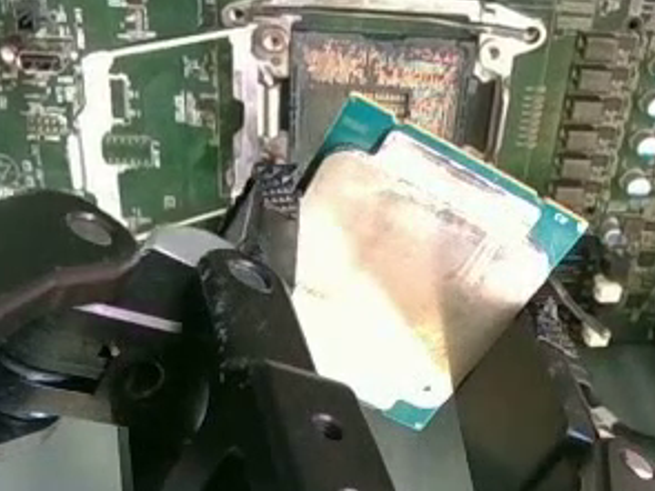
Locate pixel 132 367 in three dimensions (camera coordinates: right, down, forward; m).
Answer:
(-0.024, 0.015, 0.106)

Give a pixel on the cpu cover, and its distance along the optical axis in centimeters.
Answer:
(152,138), 31.0 centimeters

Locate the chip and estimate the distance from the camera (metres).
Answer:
[420,285], 0.146 metres

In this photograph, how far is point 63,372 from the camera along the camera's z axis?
0.102 metres

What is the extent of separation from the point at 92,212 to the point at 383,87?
0.199 meters

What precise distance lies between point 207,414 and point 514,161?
0.232m

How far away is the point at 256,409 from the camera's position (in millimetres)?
85

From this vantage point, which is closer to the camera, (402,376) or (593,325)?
(402,376)

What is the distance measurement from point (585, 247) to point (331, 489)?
25.9 centimetres

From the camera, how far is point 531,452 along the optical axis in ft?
0.416

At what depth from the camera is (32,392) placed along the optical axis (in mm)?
99

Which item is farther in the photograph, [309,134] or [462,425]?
[309,134]

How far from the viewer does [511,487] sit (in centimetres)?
12.7

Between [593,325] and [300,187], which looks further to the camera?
[593,325]

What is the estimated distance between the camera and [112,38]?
11.55 inches

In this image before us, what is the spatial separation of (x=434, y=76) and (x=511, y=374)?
16.8 centimetres

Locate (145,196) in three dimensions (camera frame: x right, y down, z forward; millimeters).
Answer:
(-65, -17, 321)

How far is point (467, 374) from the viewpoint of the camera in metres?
0.155

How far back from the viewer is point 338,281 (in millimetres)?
146
